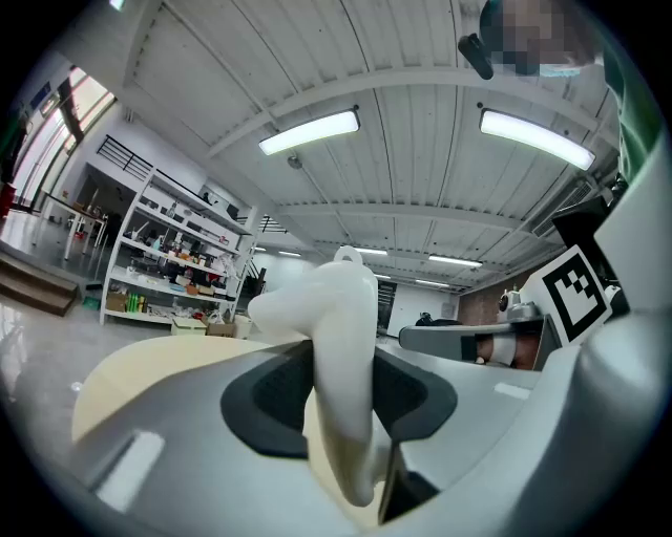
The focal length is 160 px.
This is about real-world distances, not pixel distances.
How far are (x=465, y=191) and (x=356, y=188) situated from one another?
1.627m

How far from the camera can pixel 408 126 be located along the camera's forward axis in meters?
1.186

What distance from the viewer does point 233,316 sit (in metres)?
2.378

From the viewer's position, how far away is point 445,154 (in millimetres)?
1325

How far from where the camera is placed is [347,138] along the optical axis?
1.550m

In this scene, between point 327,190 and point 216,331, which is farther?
point 327,190

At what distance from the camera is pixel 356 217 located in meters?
3.270

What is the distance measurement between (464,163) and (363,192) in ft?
4.923

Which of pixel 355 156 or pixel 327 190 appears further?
pixel 327 190

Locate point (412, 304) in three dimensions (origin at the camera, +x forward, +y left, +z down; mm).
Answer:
(5969, -3229, 1617)

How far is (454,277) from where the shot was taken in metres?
4.746

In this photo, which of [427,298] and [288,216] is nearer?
[288,216]

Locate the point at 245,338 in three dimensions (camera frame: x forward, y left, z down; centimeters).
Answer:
(222.1, 141.8, 118.0)

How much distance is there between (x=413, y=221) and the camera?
2.801 metres

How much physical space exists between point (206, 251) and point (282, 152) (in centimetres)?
496.4

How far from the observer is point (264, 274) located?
5588mm

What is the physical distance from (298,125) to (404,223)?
2548 millimetres

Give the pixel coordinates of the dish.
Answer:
(338, 315)
